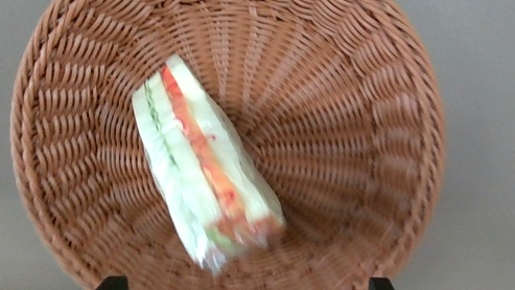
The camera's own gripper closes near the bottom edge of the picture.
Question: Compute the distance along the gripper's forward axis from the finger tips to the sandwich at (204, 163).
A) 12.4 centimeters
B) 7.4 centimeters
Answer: B

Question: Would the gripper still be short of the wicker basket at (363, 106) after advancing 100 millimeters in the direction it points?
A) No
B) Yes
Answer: B

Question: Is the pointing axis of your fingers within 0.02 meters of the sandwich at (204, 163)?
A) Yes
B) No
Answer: B

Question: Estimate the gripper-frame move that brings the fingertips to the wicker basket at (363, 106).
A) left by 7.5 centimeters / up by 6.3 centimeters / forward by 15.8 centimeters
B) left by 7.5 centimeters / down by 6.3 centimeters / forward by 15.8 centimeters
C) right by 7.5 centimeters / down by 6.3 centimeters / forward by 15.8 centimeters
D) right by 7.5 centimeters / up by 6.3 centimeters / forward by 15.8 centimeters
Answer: D

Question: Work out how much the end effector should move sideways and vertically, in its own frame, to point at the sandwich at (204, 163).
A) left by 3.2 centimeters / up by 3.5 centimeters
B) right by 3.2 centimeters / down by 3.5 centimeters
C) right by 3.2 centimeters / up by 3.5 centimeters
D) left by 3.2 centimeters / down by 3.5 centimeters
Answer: A

